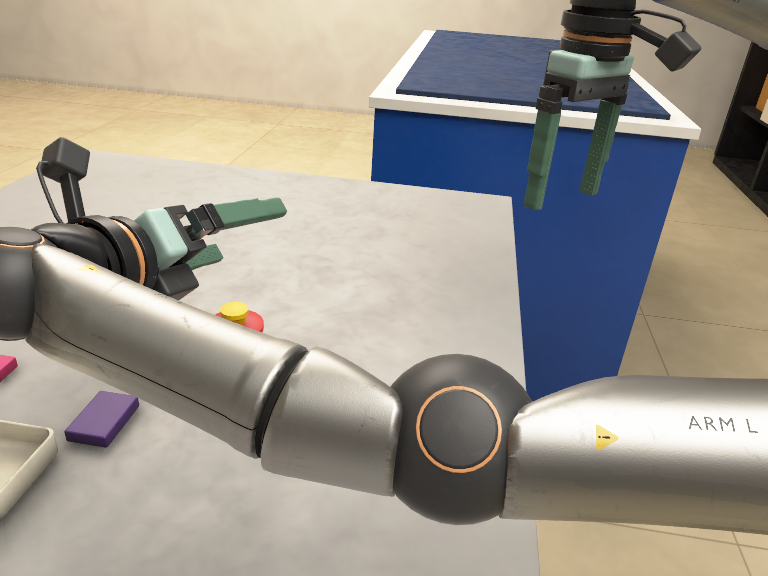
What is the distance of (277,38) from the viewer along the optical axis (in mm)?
5281

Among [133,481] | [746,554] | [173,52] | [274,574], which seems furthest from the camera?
[173,52]

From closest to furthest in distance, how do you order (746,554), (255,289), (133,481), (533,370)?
(133,481)
(255,289)
(746,554)
(533,370)

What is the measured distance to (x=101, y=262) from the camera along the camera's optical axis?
1.345ft

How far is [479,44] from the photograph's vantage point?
262.5cm

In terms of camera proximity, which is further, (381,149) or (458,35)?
(458,35)

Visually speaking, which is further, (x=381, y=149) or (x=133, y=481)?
(x=381, y=149)

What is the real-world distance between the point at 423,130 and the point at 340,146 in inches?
116.49

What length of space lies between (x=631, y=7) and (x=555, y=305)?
145.7 cm

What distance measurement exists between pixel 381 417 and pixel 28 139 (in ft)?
15.808

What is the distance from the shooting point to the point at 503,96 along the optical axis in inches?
68.20

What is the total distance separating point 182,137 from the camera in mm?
4548

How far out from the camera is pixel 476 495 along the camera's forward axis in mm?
289

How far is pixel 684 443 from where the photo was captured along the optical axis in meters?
0.283

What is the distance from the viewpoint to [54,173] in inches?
17.29

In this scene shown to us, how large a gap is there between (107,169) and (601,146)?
3.026 ft

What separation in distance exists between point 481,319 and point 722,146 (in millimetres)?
4793

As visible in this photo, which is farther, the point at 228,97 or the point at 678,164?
the point at 228,97

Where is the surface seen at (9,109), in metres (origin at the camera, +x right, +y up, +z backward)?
(-2.986, 1.423, -4.916)

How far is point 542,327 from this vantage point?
1.975 m

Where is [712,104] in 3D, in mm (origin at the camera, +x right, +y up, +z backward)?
(2668, 1490, -5007)

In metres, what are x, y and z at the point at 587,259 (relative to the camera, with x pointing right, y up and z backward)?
(0.608, 0.085, -1.841)

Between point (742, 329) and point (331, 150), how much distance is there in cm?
291.6
